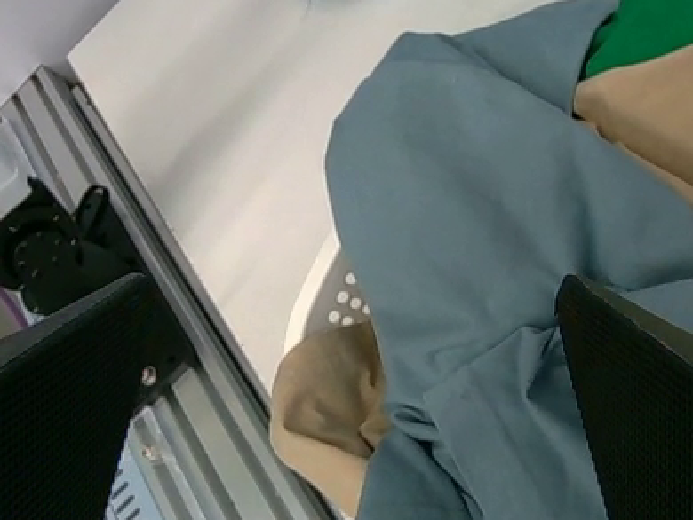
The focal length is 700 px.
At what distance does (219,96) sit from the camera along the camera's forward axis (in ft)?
1.93

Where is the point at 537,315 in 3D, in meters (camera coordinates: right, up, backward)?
(0.081, -0.023, -0.296)

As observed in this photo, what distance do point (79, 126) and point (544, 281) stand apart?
52.1 centimetres

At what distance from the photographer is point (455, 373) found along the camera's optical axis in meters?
0.30

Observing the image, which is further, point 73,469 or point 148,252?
point 148,252

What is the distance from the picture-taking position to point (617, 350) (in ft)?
0.38

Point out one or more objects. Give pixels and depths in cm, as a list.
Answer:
- clothes (498,235): 30.3 cm
- basket (342,299): 38.8 cm

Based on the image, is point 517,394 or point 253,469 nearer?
point 517,394

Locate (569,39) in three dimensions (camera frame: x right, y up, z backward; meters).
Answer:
(0.108, 0.107, -0.326)

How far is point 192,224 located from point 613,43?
359mm

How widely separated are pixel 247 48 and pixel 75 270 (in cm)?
23.9

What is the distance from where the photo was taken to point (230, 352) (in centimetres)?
50.5

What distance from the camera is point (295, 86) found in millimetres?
551

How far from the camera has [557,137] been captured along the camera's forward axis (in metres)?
0.29

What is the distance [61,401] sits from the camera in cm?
10.7

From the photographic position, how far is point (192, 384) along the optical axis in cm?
50.7

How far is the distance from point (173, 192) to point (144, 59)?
163 millimetres

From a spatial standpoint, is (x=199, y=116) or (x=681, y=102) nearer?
(x=681, y=102)
